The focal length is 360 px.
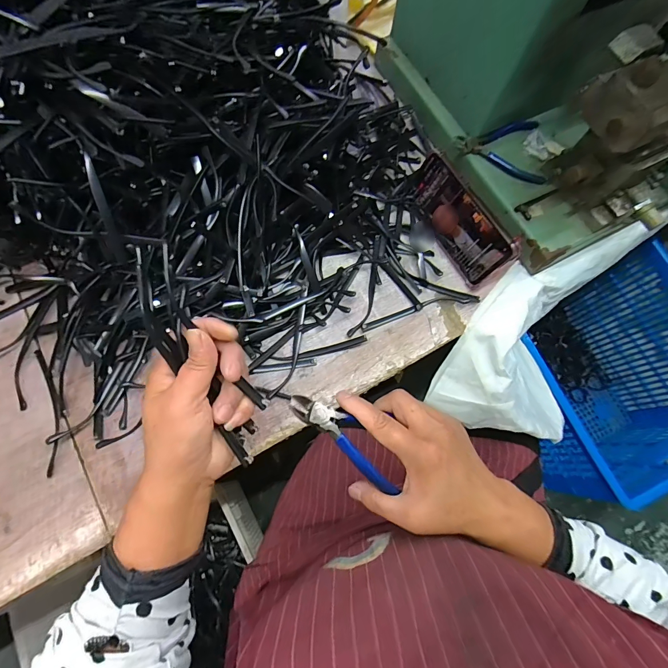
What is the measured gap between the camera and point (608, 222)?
449mm

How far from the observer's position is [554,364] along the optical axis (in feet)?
4.00

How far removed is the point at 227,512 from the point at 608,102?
0.86 metres

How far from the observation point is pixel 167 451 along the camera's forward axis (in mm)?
233

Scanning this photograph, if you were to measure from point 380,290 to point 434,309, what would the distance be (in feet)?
0.24

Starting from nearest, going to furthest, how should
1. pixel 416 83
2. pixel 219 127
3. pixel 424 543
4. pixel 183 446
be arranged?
1. pixel 183 446
2. pixel 424 543
3. pixel 219 127
4. pixel 416 83

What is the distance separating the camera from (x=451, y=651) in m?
0.19

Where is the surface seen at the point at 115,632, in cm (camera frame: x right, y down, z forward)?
(-13.7, 18.7, 22.6)

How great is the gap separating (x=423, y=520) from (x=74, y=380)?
1.305 ft

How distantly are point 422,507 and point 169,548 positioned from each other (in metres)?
0.17

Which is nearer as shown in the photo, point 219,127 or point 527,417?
point 219,127

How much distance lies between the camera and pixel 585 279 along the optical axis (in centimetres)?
50.0

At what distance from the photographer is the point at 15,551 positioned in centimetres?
35.3

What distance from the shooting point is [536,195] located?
1.517 feet

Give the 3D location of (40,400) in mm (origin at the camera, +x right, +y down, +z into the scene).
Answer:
(-321, 73, 395)

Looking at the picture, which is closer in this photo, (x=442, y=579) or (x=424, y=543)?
(x=442, y=579)

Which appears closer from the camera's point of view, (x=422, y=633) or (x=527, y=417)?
(x=422, y=633)

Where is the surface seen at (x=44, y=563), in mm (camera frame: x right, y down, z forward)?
(-280, 222, 350)

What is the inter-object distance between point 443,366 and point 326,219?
23.7cm

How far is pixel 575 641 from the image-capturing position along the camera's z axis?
18.2cm

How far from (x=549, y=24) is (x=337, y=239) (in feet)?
0.98

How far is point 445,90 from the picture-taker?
1.627 ft

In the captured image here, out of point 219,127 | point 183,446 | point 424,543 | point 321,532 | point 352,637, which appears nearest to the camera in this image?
point 352,637
